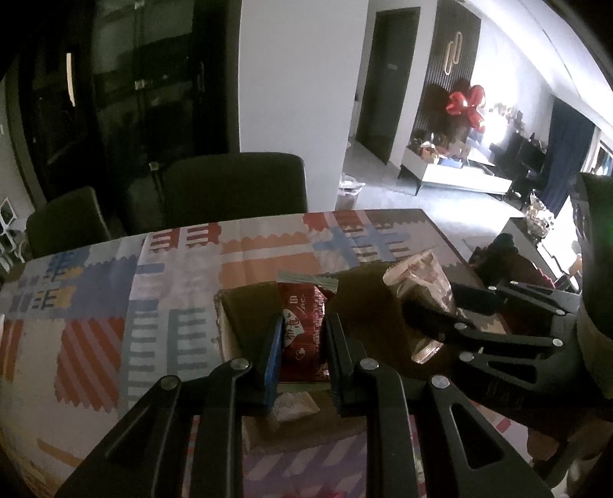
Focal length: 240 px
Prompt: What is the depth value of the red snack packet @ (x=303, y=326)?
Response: Estimated at 11.3 centimeters.

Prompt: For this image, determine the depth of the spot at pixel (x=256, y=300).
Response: 22.9 centimeters.

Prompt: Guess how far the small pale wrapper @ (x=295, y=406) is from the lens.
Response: I'd estimate 25.1 centimeters.

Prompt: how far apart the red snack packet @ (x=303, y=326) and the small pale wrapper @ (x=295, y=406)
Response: The distance is about 20.3 centimeters.

